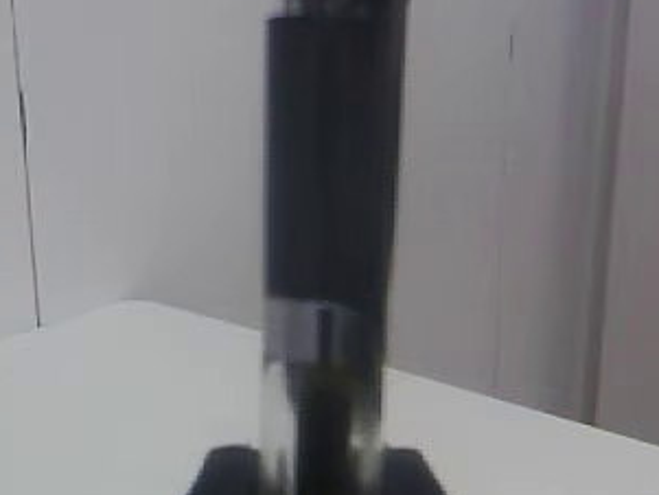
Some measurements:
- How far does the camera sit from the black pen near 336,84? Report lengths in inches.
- Approximately 3.2 inches.
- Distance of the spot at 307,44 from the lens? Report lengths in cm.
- 8.2 centimetres.
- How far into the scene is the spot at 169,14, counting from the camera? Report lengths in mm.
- It's about 968 millimetres away.
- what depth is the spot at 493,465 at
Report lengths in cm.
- 67.9 centimetres, roughly.
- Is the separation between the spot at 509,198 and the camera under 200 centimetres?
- Yes.
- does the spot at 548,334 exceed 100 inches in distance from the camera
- No.
